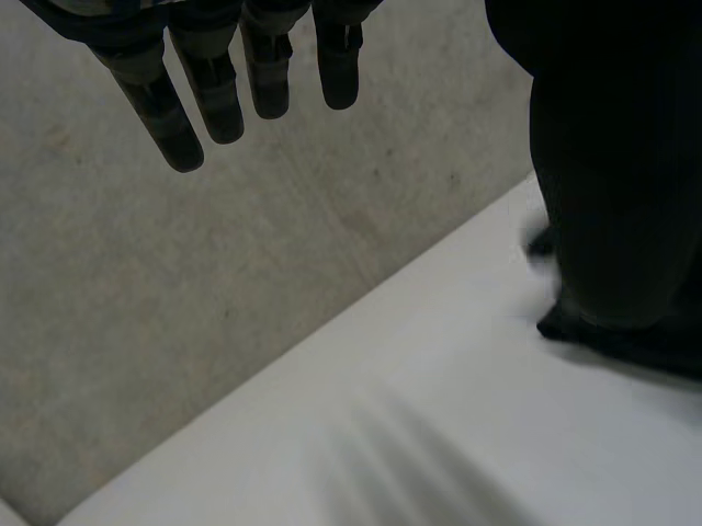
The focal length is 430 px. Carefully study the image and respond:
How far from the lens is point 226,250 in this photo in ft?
2.02

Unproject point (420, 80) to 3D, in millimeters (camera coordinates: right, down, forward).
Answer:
(109, -298, 685)

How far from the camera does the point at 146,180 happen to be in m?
0.57

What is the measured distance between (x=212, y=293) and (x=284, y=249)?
12.1 centimetres

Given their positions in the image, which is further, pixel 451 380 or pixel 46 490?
pixel 46 490

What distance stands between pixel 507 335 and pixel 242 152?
43.6 centimetres

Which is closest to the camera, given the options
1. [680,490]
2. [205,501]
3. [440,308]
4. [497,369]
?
[680,490]

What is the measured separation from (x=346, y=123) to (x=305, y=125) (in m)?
0.06

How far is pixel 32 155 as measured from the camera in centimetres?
53.3

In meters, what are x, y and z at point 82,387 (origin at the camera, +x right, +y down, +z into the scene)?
(-0.361, 0.162, 0.573)

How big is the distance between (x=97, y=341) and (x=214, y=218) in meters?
0.23

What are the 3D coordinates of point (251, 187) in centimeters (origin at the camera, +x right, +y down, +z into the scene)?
(-14.4, -11.3, 61.8)

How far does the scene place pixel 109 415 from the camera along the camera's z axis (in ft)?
1.92

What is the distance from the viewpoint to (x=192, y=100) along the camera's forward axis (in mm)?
580

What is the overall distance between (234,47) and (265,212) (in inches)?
9.11

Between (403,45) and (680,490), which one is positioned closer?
(680,490)

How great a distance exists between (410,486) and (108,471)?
1.660 feet

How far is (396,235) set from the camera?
69.5 centimetres

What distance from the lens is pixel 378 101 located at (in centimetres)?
66.7

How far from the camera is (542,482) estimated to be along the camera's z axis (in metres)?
0.23

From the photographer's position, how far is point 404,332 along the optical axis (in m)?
0.48

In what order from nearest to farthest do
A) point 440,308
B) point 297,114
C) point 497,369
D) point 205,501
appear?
point 497,369, point 205,501, point 440,308, point 297,114
